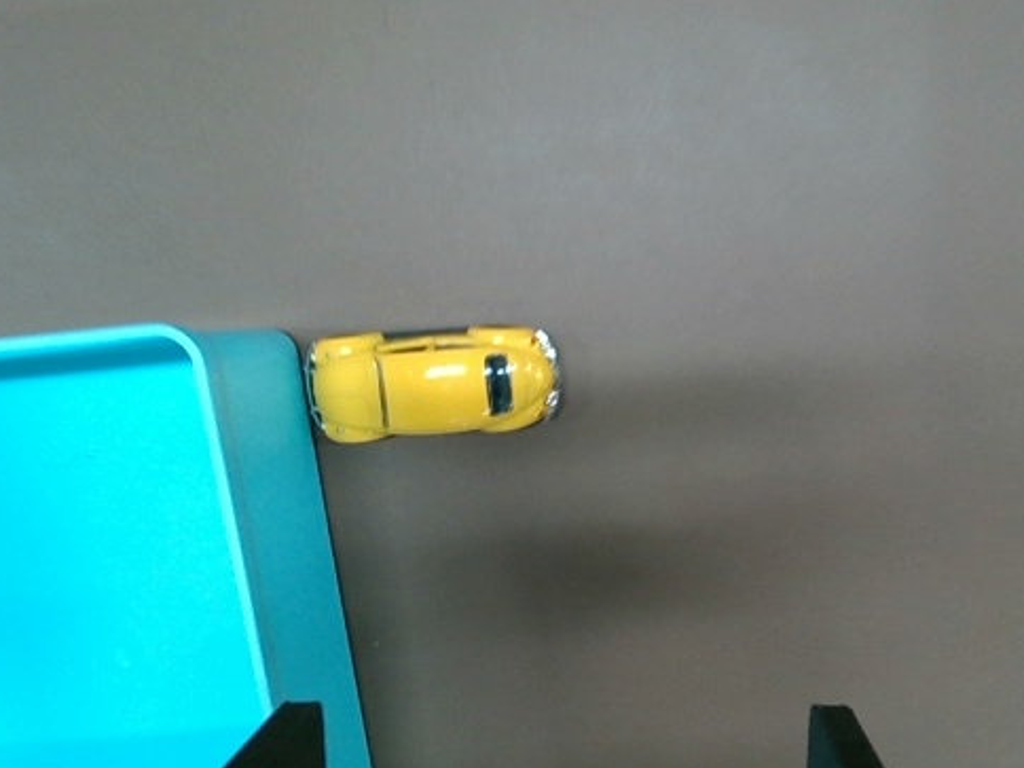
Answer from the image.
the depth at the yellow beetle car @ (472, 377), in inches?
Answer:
I'd say 13.6 in.
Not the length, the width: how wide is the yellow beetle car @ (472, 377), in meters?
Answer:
About 0.044 m, judging by the image.
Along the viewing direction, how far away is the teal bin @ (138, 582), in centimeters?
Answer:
It's about 39.6 cm away.
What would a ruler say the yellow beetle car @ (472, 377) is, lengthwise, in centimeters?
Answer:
It measures roughly 10.9 cm.
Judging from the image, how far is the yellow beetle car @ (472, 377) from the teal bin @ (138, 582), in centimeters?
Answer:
Looks like 20.5 cm.
